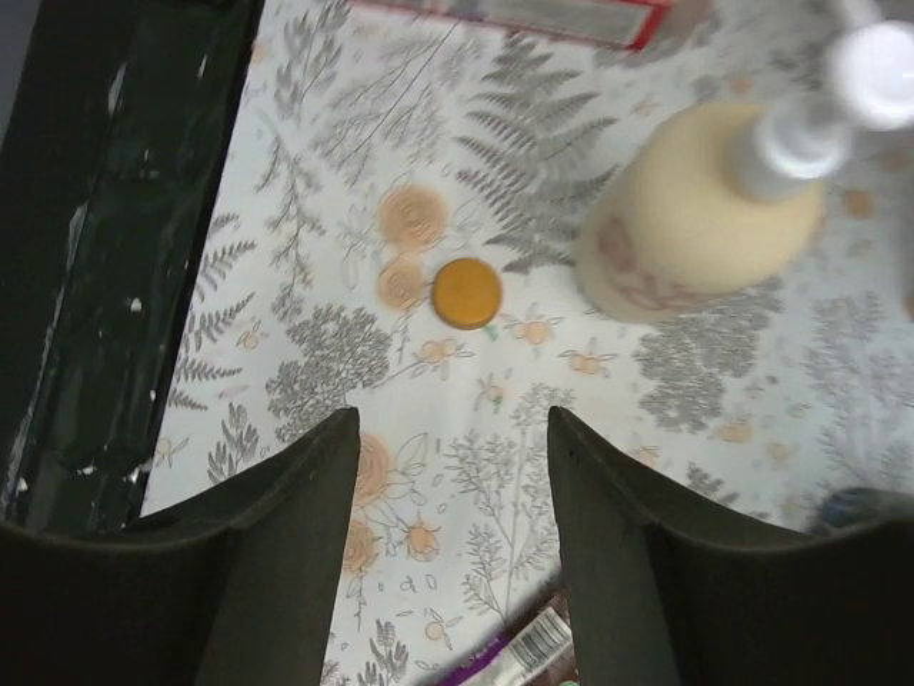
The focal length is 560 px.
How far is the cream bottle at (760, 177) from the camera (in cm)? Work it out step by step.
True size: about 6.7 cm
Edge pixels: (710, 103), (806, 245)
Size in the image = sqrt((806 - 710)^2 + (245 - 103)^2) = 171 px
Depth = focal length * true size / size in the image = 560 * 6.7 / 171 = 21.9 cm
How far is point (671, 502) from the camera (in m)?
0.085
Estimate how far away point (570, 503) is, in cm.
11.5
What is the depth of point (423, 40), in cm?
34.2
